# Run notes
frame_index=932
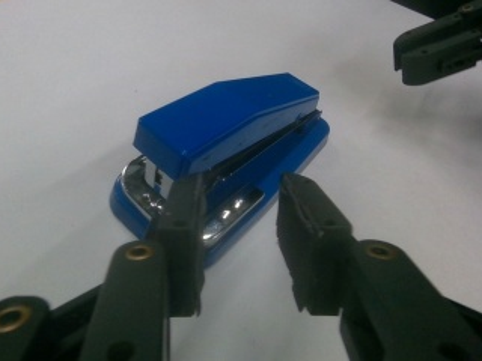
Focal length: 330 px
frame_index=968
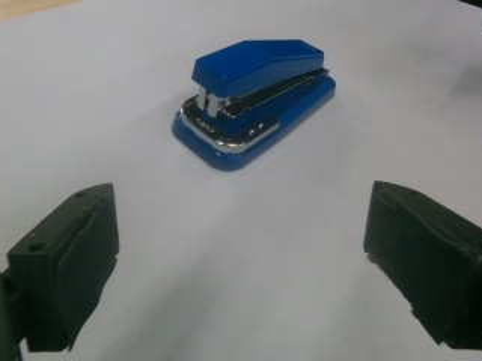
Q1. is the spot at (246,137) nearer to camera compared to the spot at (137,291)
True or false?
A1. False.

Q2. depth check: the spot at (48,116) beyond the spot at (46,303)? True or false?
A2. True.

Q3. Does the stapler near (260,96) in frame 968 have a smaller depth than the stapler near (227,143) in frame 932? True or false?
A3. False.

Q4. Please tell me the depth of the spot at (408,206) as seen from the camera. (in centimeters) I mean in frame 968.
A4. 8 centimeters.

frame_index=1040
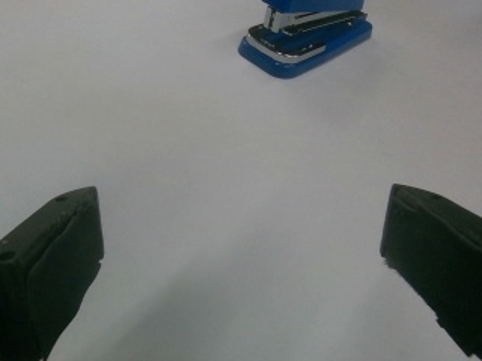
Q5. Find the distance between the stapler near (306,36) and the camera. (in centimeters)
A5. 27 centimeters.

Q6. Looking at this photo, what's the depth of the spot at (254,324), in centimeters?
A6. 13 centimeters.

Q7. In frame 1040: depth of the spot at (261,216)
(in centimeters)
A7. 17 centimeters.

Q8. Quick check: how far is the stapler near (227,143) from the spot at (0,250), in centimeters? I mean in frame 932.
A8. 10 centimeters.

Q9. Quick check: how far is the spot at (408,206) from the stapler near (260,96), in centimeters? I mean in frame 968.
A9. 14 centimeters.

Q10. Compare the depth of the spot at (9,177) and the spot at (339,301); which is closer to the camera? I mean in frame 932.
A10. The spot at (339,301).

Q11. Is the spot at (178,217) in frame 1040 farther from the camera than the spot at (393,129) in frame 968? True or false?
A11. False.

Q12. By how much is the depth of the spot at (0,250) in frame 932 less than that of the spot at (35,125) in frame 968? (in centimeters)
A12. 8 centimeters.

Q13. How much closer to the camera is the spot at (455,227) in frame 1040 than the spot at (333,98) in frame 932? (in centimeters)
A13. 18 centimeters.

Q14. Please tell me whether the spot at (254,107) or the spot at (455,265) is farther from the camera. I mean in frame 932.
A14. The spot at (455,265).

